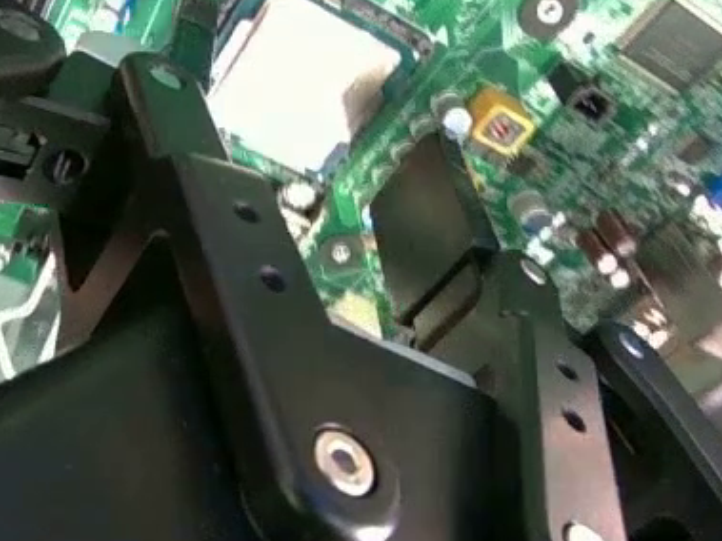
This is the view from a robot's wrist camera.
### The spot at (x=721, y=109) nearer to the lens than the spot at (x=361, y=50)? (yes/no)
No

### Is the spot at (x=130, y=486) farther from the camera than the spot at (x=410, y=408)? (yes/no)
No

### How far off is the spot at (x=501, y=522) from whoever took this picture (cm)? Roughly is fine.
8

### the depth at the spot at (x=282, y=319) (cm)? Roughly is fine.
8

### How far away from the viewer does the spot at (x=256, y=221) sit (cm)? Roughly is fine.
9

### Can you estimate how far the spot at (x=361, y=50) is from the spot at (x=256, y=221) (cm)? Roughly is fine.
7

